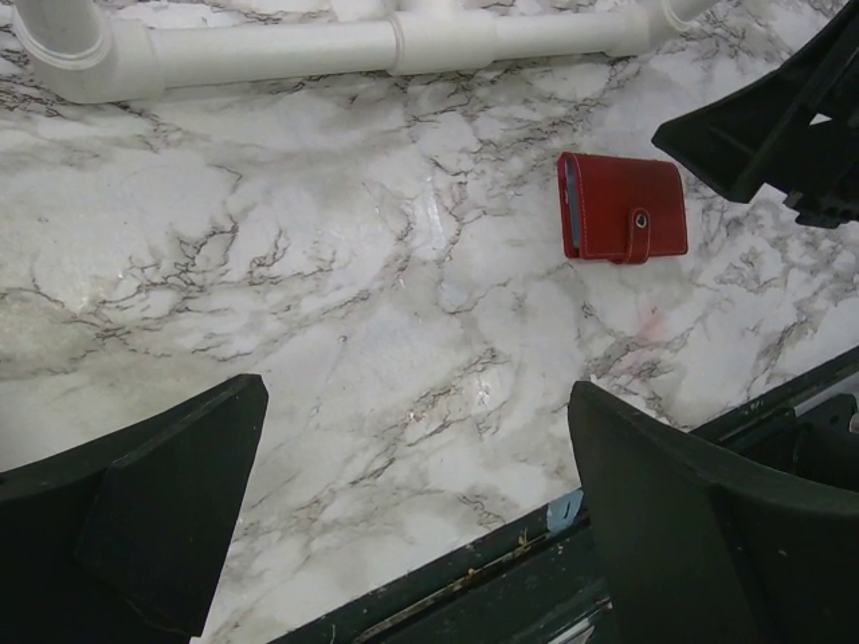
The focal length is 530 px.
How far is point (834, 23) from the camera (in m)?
0.233
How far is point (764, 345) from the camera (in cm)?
48.1
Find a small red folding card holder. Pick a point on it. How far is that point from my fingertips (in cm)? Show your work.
Where the fingertips would meet: pixel (410, 394), depth ~ 14.9 cm
Small red folding card holder: pixel (622, 204), depth ~ 37.7 cm
Ahead = object depth - fingertip depth = 37.7 - 14.9 = 22.8 cm
Right of the fingertips ~ 14.2 cm
Down from the fingertips ~ -10.8 cm
Distance = sqrt(ahead**2 + right**2 + down**2) = sqrt(22.8**2 + 14.2**2 + (-10.8)**2) = 29.0 cm
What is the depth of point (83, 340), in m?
0.250
